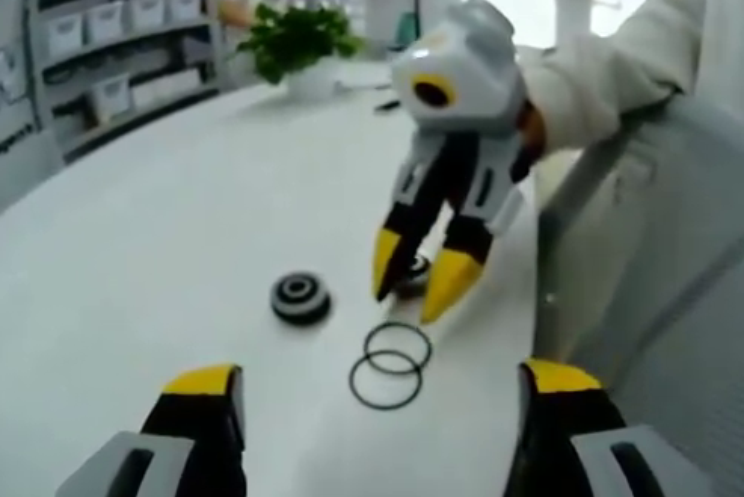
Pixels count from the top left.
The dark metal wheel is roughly 4.4 centimeters across.
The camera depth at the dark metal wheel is 21.6 centimeters.
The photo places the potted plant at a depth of 73.3 centimeters.
